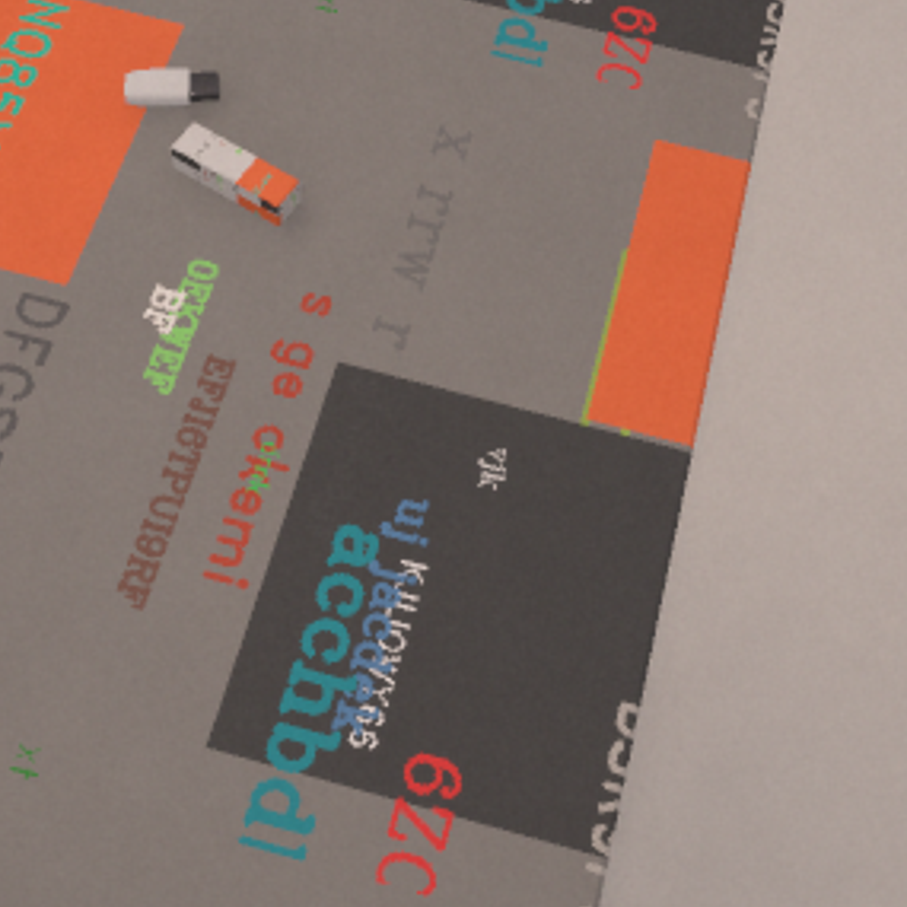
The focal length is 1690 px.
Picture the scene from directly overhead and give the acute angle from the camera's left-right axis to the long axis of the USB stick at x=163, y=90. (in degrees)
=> 5
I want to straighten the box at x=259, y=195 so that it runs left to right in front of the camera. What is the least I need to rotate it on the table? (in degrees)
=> 32
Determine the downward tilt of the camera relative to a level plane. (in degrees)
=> 63
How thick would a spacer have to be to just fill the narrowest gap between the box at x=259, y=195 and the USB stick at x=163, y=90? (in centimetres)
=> 1.8
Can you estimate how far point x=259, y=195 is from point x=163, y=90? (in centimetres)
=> 7.0
